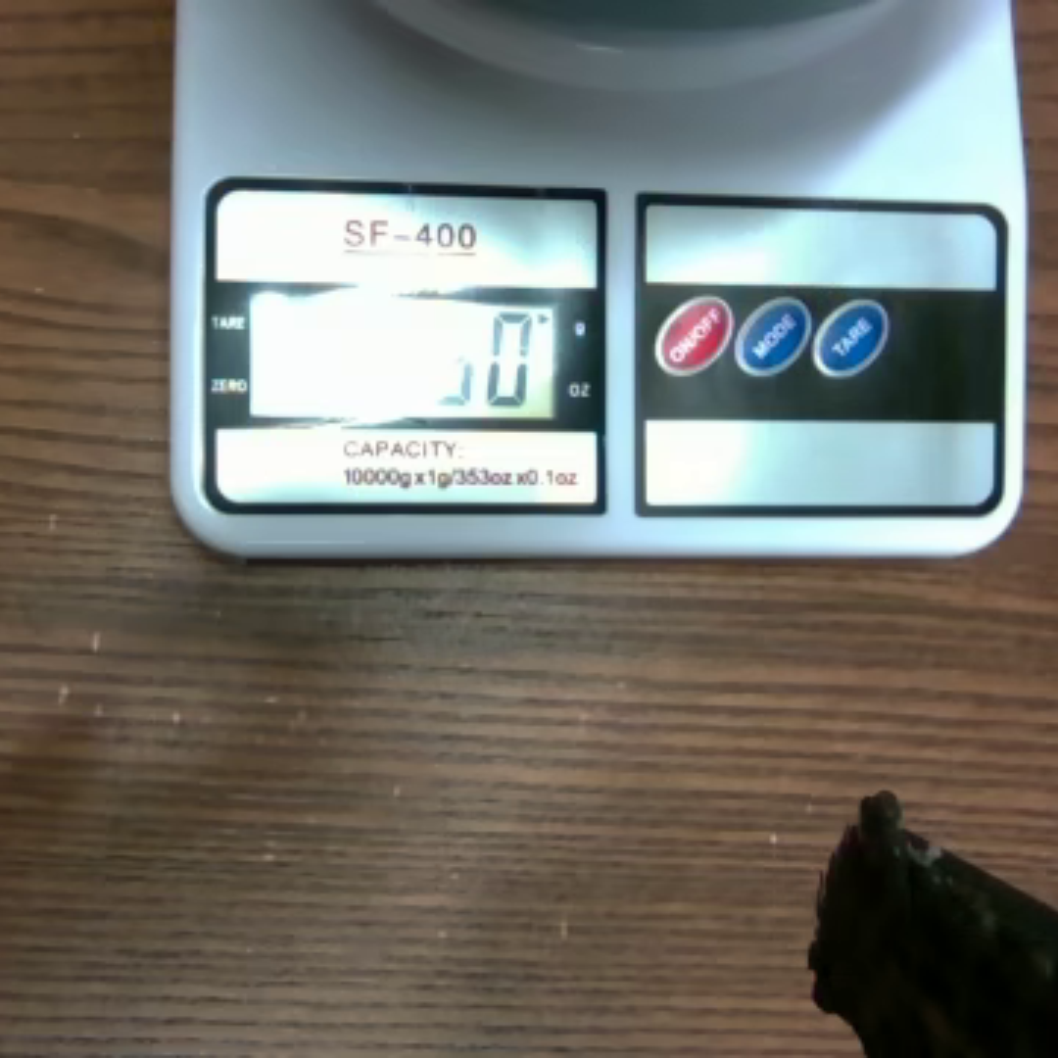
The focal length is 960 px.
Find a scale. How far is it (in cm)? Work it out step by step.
Position in the image: (601, 245)
Edge pixels: (174, 279), (1024, 279)
Size in pixels = 1024 - 174 = 850 px
Real size: about 15.0 cm
Depth = focal length * real size / size in pixels = 960 * 15.0 / 850 = 16.9 cm
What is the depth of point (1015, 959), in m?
0.071
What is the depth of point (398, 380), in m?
0.162
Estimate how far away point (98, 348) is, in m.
0.175
